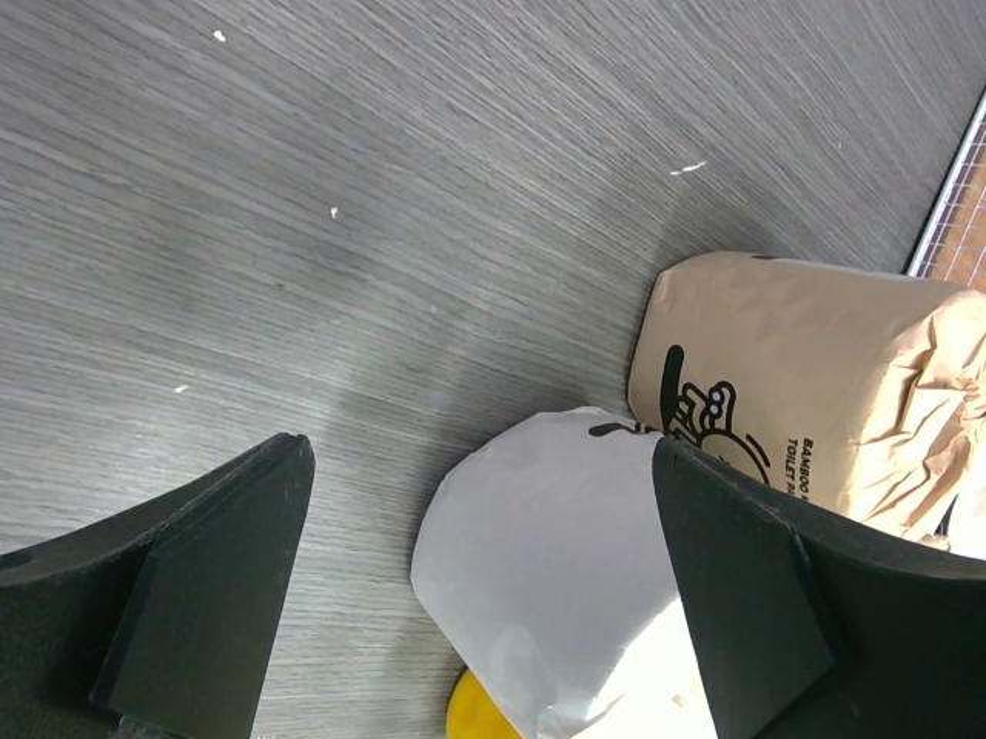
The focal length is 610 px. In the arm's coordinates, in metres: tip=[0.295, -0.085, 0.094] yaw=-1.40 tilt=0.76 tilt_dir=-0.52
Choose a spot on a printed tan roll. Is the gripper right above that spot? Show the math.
Printed tan roll: pixel (829, 381)
Where the gripper would land: (365, 365)
Error right in the picture ~ 0.127 m
Error up in the picture ~ -0.001 m
Picture right, in the arm's axes = (cos(yaw), sin(yaw)) = (cos(-1.40), sin(-1.40)) = (0.170, -0.985)
Picture up, in the arm's axes = (-sin(yaw), cos(yaw)) = (0.985, 0.170)
Move = error right * picture right + error up * picture up = 0.127 * (0.170, -0.985) + (-0.001) * (0.985, 0.170) = (0.021, -0.125) m
Goal = tip + move = (0.295, -0.085) + (0.021, -0.125) = (0.316, -0.210) m
Length of the move = sqrt(0.021**2 + (-0.125)**2) = 0.127 m
Lined up (within 0.02 m)? 0.127 >= 0.02, so no
